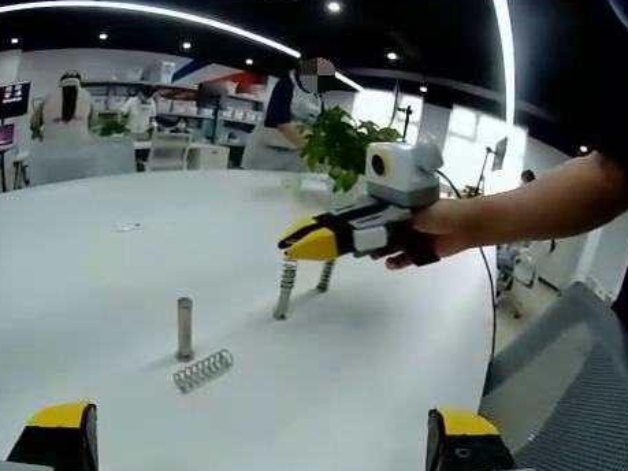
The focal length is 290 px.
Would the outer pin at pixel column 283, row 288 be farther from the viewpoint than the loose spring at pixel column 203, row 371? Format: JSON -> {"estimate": true}
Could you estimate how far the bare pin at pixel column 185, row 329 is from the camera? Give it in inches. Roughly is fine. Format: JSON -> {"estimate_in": 8}
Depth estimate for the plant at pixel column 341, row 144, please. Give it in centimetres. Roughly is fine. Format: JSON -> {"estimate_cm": 89}
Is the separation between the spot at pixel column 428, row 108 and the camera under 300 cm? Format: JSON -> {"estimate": false}
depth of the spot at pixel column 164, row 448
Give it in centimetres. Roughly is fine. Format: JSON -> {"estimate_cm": 13}
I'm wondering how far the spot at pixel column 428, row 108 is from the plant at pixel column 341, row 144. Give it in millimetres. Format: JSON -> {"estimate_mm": 5096}
